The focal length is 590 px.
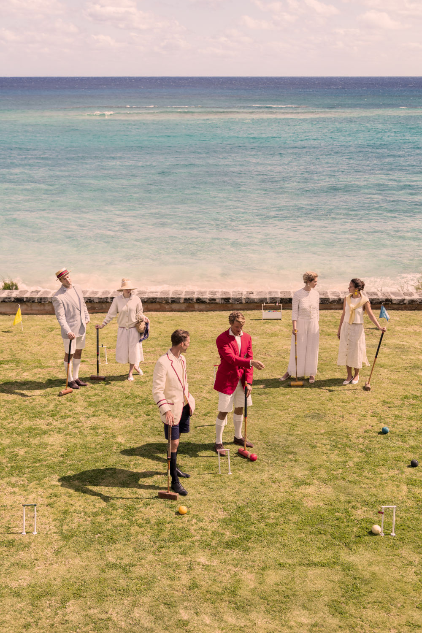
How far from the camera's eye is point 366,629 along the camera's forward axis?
5.22 meters

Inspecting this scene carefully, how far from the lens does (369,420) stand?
9078 mm

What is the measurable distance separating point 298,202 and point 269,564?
27686mm

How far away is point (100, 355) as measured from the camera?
38.4 feet

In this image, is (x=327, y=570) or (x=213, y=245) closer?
(x=327, y=570)

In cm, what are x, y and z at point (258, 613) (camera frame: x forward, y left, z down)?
(541, -44, 272)

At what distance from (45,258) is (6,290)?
27.1 feet

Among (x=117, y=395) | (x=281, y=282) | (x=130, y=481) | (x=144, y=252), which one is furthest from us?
(x=144, y=252)

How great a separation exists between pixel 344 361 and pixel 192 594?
5754mm

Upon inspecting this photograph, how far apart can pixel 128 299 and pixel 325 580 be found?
19.8 ft

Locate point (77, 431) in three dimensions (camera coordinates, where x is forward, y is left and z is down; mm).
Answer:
(8742, 1969, 1707)

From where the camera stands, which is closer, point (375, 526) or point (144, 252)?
point (375, 526)

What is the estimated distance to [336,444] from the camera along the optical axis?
837cm

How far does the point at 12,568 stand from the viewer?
5.94 m

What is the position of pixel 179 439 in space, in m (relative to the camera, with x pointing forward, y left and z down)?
(7.60, 0.41, 1.58)

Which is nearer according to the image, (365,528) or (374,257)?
(365,528)

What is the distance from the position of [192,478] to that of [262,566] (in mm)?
1823

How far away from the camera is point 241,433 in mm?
8461

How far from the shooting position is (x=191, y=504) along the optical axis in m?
7.00

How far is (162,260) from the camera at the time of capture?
2195cm

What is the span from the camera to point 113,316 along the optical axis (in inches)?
408

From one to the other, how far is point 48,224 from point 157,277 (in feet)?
32.1

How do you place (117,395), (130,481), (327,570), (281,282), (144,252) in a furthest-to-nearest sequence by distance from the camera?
(144,252)
(281,282)
(117,395)
(130,481)
(327,570)
